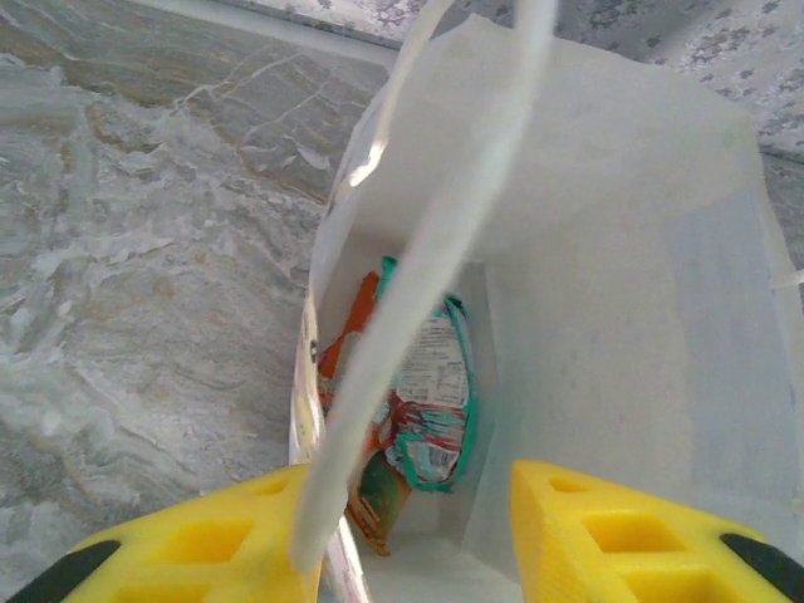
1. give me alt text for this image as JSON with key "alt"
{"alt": "Looking down into an open white bag holding a few colorful packets, with yellow gripper fingers in front"}
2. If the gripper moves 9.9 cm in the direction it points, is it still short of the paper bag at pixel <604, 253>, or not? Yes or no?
yes
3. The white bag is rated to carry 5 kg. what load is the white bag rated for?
The white bag is rated for 5 kg.
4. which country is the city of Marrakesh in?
Morocco
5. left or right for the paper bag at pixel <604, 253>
right
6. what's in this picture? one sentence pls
A view down into an open white bag with a few colorful packets at the bottom, standing on a grey marbled surface, with yellow gripper fingers at the lower edge.
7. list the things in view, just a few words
white bag, colorful packets, marbled surface, floral-patterned material, yellow gripper fingers
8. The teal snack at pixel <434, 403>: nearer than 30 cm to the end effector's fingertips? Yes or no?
yes
